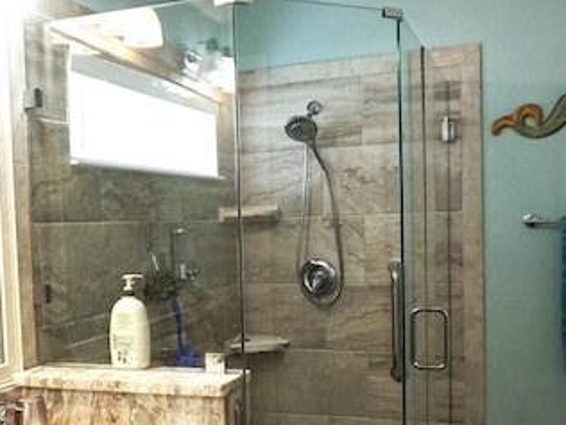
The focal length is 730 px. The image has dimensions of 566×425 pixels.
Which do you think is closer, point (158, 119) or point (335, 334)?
point (158, 119)

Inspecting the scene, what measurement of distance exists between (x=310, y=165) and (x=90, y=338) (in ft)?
3.56

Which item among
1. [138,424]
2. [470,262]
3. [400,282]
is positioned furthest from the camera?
[470,262]

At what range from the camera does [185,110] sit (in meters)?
2.27

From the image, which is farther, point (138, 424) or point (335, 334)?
point (335, 334)

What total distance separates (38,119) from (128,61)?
0.33 metres

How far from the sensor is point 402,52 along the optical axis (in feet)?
8.95

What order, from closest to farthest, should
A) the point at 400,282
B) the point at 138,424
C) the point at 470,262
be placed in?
the point at 138,424 → the point at 400,282 → the point at 470,262

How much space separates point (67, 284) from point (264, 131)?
2.88ft

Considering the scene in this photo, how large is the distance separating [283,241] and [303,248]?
100 millimetres

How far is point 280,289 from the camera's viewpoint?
8.71 ft

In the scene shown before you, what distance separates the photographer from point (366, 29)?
9.16 feet

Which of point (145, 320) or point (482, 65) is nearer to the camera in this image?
point (145, 320)

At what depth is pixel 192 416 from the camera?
189cm

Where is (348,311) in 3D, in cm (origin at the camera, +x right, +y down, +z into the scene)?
(25, 38, 280)

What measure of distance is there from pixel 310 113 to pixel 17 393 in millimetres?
1480

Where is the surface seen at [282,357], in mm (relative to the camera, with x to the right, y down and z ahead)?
(-4, 524, 2608)

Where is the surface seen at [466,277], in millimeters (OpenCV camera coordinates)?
(788, 285, 3244)

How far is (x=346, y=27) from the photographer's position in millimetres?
2843

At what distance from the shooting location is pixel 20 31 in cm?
216

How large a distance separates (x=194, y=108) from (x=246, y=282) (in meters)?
0.58

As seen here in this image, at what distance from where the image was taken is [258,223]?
101 inches

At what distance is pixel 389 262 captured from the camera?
2742 millimetres
